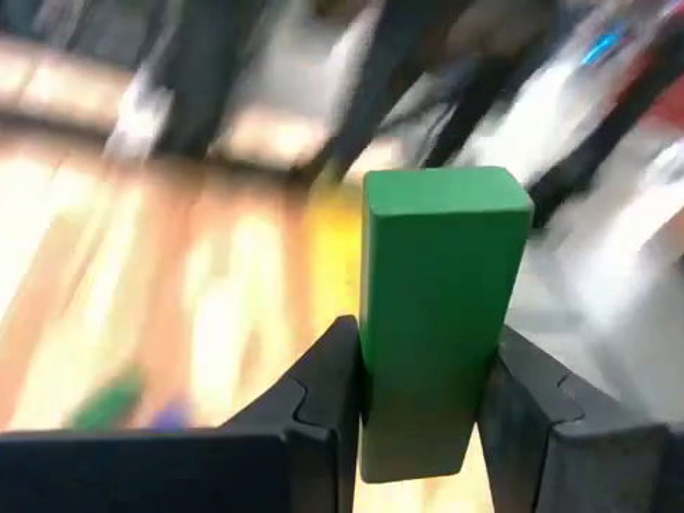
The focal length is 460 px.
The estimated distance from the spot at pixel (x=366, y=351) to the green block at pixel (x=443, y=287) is 20 mm.
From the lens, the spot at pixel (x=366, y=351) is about 83 mm away.
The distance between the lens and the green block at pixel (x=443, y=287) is 73 mm.
